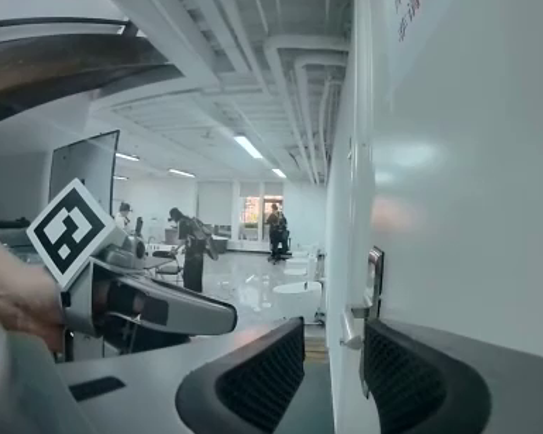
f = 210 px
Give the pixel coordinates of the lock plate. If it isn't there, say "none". (370, 281)
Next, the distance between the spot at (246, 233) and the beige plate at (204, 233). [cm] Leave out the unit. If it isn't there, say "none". none
